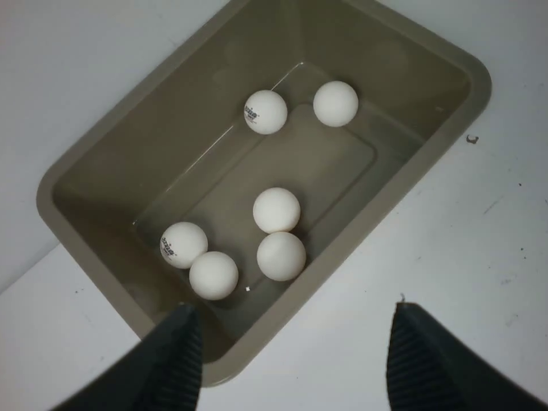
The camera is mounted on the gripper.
Prompt: Give an estimate of the distance between pixel (x=398, y=66) and pixel (x=367, y=142). I need it in mm.
Response: 84 millimetres.

Prompt: Which is closer to where the photo was taken from, pixel (x=367, y=142) or pixel (x=17, y=50)?
Response: Pixel (x=17, y=50).

Prompt: Camera distance of pixel (x=497, y=53), in mm?
Response: 501 millimetres.

Prompt: Depth of pixel (x=398, y=66) from the viewer, in mm?
Response: 415 millimetres.

Prompt: Could you tell me how far apart pixel (x=17, y=50) and pixel (x=261, y=169) really are, in mm?
Response: 223 millimetres.

Prompt: How far back is pixel (x=261, y=169) relative to pixel (x=239, y=360), as seen by the camera, in mm?
Response: 199 millimetres.

Prompt: How far is pixel (x=243, y=388) from where the picture was taken, in mm?
Response: 405 millimetres.

